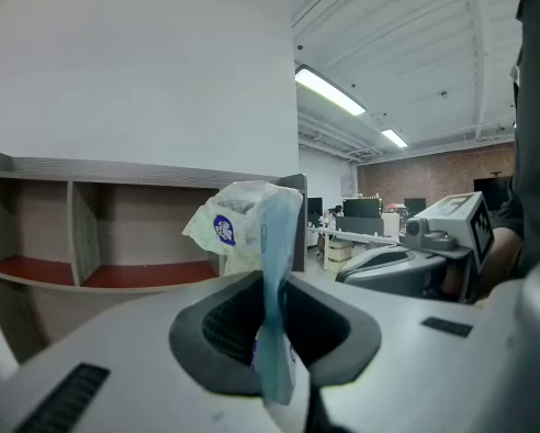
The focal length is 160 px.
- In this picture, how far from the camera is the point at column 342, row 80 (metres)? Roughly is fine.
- 1.8 metres.
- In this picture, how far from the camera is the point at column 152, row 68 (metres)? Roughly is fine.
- 0.3 metres.
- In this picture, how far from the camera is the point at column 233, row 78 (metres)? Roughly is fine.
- 0.5 metres.
